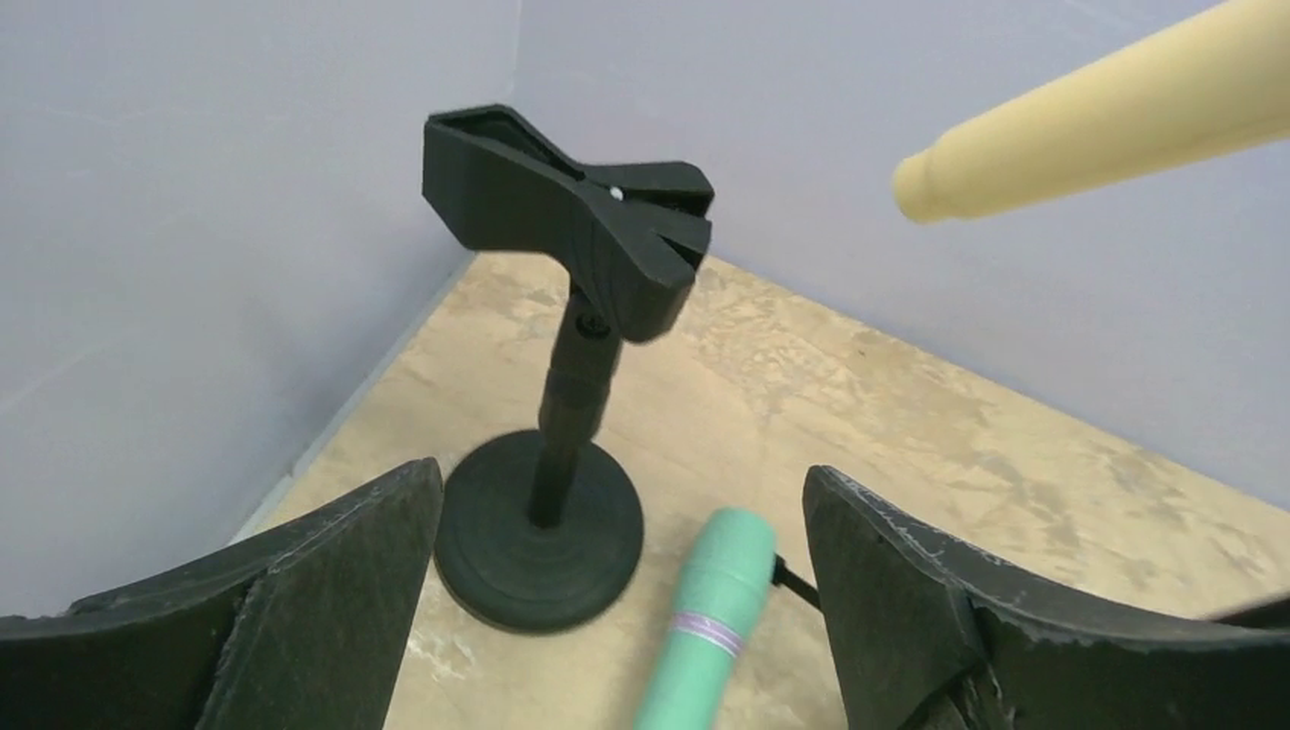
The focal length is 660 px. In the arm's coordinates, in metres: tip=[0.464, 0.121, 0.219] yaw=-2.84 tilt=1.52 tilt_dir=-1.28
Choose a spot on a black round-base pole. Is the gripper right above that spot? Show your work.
Black round-base pole: at (539, 543)
Spot straight below the gripper: (534, 688)
Offset right in the picture ≈ -0.006 m
Offset up in the picture ≈ 0.061 m
Picture right, in the arm's axes = (cos(yaw), sin(yaw)) = (cos(-2.84), sin(-2.84)) = (-0.955, -0.297)
Picture up, in the arm's axes = (-sin(yaw), cos(yaw)) = (0.297, -0.955)
Move = offset right · picture right + offset up · picture up = -0.006 · (-0.955, -0.297) + 0.061 · (0.297, -0.955) = (0.024, -0.056) m
New position = tip + move = (0.464, 0.121) + (0.024, -0.056) = (0.488, 0.065) m
Length of the move = √(0.024² + (-0.056)²) = 0.061 m
Lined up (within 0.02 m)? 0.061 ≥ 0.02, so no
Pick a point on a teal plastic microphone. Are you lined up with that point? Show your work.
Teal plastic microphone: at (723, 586)
Spot straight below the gripper: (534, 688)
Offset right in the picture ≈ 0.080 m
Offset up in the picture ≈ 0.040 m
Picture right, in the arm's axes = (cos(yaw), sin(yaw)) = (cos(-2.84), sin(-2.84)) = (-0.955, -0.297)
Picture up, in the arm's axes = (-sin(yaw), cos(yaw)) = (0.297, -0.955)
Move = offset right · picture right + offset up · picture up = 0.080 · (-0.955, -0.297) + 0.040 · (0.297, -0.955) = (-0.065, -0.062) m
New position = tip + move = (0.464, 0.121) + (-0.065, -0.062) = (0.399, 0.059) m
Length of the move = √((-0.065)² + (-0.062)²) = 0.090 m
Lined up (within 0.02 m)? 0.090 ≥ 0.02, so no
